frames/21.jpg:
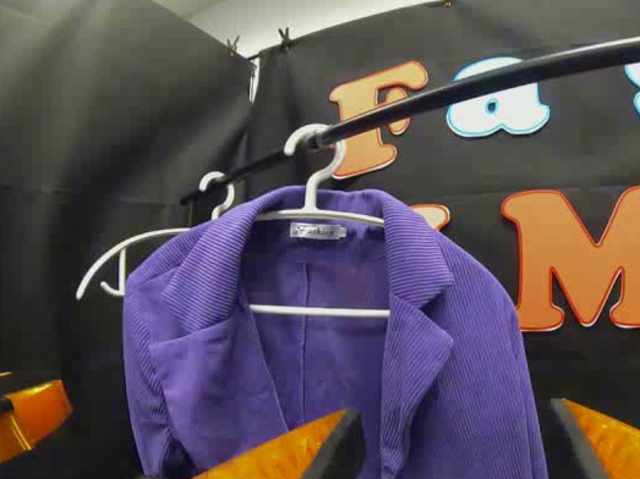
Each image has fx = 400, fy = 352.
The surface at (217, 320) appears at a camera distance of 33.7cm.
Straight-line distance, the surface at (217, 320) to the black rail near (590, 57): 37.0cm.
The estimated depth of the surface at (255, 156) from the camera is 124.7cm.
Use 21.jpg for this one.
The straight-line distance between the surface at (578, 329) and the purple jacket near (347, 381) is 51.9cm.
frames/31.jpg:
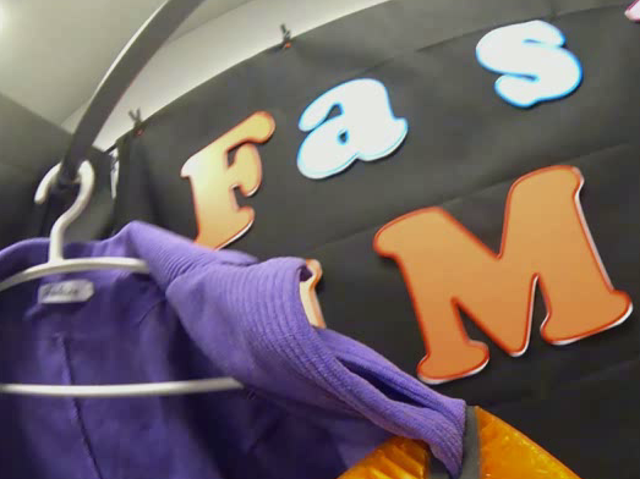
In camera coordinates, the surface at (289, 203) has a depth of 82.7cm.
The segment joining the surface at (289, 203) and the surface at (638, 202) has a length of 66.9cm.
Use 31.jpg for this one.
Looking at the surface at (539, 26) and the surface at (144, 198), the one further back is the surface at (144, 198).
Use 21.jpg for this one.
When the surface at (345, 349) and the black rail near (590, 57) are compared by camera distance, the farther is the surface at (345, 349).
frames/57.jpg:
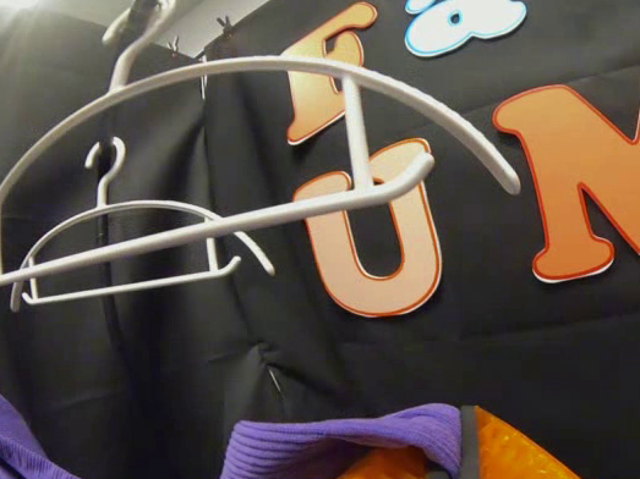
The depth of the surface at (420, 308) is 65.2cm.
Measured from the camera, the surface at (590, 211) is 44.5cm away.
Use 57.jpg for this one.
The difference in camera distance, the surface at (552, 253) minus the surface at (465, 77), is -10.9cm.
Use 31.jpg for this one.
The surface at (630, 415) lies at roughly 40.7cm from the camera.
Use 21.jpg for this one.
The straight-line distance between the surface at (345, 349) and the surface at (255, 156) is 98.6cm.
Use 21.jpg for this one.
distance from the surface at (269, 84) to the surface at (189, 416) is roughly 125.5cm
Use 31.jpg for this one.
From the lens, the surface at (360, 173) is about 75.7cm away.
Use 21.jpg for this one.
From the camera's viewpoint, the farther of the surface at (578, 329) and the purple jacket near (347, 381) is the surface at (578, 329).
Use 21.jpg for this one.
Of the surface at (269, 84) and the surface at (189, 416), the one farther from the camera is the surface at (269, 84).
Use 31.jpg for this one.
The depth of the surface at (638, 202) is 47.3cm.
